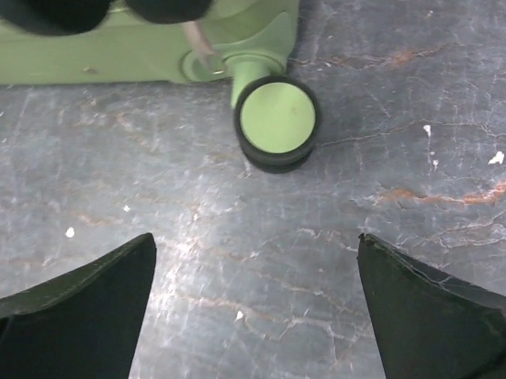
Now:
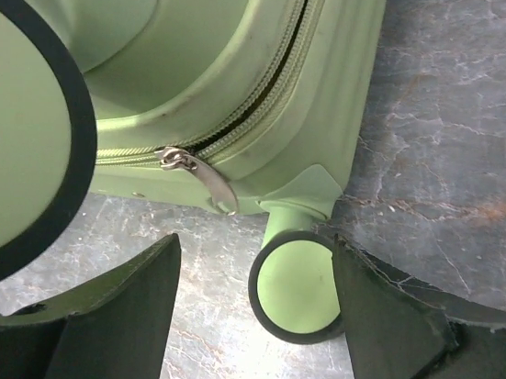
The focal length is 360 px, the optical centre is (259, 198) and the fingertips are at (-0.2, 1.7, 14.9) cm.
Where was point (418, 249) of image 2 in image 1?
[351, 92]
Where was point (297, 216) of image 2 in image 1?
[263, 68]
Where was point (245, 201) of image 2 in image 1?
[218, 55]
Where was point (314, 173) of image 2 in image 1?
[282, 22]
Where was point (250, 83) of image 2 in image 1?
out of view
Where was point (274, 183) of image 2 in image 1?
[247, 31]
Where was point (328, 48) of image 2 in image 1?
out of view
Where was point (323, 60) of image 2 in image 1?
out of view
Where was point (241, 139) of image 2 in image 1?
out of view
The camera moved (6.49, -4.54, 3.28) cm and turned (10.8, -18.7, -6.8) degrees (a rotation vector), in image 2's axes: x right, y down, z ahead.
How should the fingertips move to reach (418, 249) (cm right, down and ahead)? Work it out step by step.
Match in image 1: (351, 92)
Lens distortion: small
Corrected for the turn = (351, 92) rotated by (-10.8, 18.7, 6.8) degrees = (497, 173)
Shift in x = 497 − 418 = 79 px
Pixels from centre = 497 − 259 = 238 px
Depth = (focal length × move right − pixels from centre × move ahead) / shift = (360 × 6.49 − 238 × 3.28) / 79 = (2336.4 − 780.64) / 79 = 1555.76 / 79 = 19.7 cm
Right of the camera = (x − centre x) × depth / focal length = (418 − 259) × 19.7 / 360 = 8.7 cm
Down from the camera = (y − centre y) × depth / focal length = (249 − 198) × 19.7 / 360 = 2.8 cm
From the fingertips = (right, down, depth) − fingertips = (8.7, 2.8, 19.7) − (-0.2, 1.7, 14.9) = (8.9, 1.1, 4.8) cm
Would the fingertips close on that exact spot? no
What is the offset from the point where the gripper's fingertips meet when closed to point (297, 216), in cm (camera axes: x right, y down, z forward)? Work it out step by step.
Match in image 1: (263, 68)
Lens distortion: small
Corrected for the turn = (263, 68) rotated by (-10.8, 18.7, 6.8) degrees = (394, 144)
Shift in x = 394 − 297 = 97 px
Pixels from centre = 394 − 259 = 135 px
Depth = (focal length × move right − pixels from centre × move ahead) / shift = (360 × 6.49 − 135 × 3.28) / 97 = (2336.4 − 442.8) / 97 = 1893.6 / 97 = 19.5 cm
Right of the camera = (x − centre x) × depth / focal length = (297 − 259) × 19.5 / 360 = 2.1 cm
Down from the camera = (y − centre y) × depth / focal length = (216 − 198) × 19.5 / 360 = 1.0 cm
From the fingertips = (right, down, depth) − fingertips = (2.1, 1.0, 19.5) − (-0.2, 1.7, 14.9) = (2.3, -0.7, 4.6) cm
Would the fingertips close on that exact spot? no
